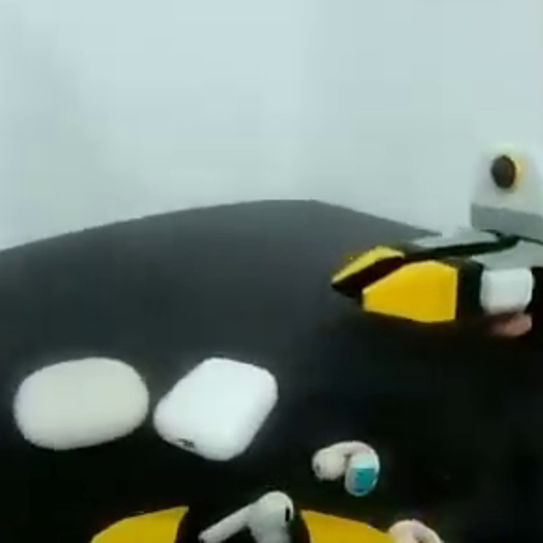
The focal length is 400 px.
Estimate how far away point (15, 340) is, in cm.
23.7
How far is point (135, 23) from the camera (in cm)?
42.5
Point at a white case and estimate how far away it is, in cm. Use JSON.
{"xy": [215, 411], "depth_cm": 16.6}
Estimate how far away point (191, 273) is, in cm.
36.5
